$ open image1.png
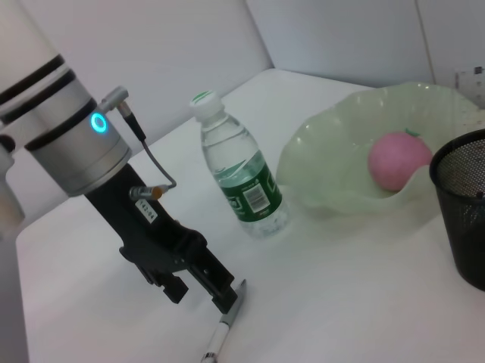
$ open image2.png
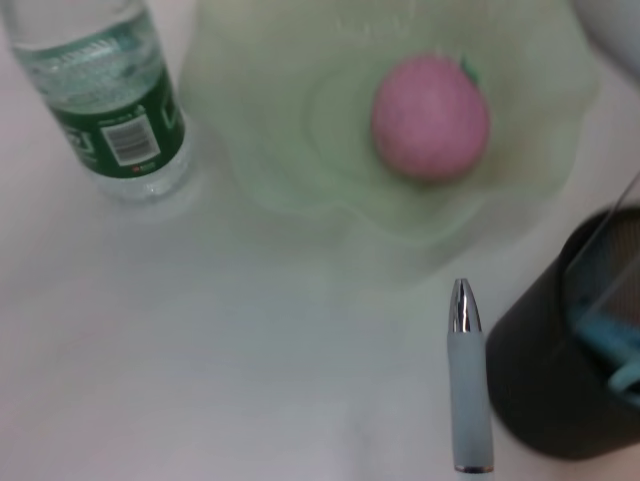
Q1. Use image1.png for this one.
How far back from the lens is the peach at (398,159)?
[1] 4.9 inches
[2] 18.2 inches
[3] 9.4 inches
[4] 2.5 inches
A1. [2] 18.2 inches

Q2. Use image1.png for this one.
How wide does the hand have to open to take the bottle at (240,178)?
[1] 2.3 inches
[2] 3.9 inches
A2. [1] 2.3 inches

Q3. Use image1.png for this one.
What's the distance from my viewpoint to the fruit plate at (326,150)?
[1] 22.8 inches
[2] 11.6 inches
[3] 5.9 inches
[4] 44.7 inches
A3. [1] 22.8 inches

